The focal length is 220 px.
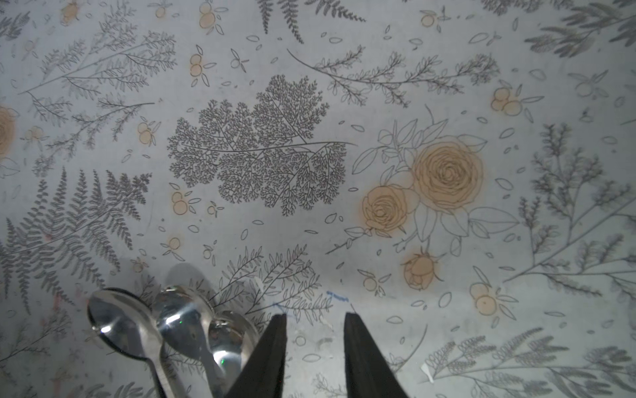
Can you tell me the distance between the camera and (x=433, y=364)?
0.126 meters

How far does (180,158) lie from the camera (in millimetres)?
162

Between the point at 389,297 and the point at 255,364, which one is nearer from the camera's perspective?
the point at 255,364

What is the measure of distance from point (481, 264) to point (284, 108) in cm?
14.9

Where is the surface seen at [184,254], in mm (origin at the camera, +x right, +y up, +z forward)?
(-92, -36, 156)

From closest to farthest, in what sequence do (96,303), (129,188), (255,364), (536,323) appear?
(255,364)
(536,323)
(96,303)
(129,188)

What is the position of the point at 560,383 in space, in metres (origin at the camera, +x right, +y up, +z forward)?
(0.128, -0.090, 0.116)

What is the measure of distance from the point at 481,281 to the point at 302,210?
11.0cm

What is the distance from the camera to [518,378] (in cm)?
11.9

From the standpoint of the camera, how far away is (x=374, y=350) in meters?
0.073

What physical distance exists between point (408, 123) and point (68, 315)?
277 millimetres

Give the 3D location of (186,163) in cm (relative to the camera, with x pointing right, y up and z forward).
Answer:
(-9.2, 2.3, 16.1)

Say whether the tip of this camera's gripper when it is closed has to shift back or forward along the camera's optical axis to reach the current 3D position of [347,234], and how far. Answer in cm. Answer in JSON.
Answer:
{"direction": "forward", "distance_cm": 4.4}

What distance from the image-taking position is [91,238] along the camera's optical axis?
170 millimetres

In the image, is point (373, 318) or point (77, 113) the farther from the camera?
point (77, 113)

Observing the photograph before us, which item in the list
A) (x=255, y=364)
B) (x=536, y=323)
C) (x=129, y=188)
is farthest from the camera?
(x=129, y=188)

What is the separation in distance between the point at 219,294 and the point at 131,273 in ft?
0.232

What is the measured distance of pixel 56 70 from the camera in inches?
7.28

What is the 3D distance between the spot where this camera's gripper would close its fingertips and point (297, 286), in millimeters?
48

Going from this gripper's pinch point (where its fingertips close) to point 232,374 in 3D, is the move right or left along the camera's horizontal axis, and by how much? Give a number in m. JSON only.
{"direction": "left", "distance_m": 0.051}

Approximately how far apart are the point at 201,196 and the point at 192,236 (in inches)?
1.05

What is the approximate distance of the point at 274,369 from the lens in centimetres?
7.0

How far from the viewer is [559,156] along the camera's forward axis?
0.123 meters

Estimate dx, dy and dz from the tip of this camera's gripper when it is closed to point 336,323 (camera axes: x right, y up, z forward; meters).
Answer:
(0.012, -0.020, 0.041)

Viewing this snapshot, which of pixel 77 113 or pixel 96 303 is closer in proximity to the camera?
pixel 96 303

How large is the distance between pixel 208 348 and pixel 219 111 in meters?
0.145

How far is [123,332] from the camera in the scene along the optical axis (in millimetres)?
144
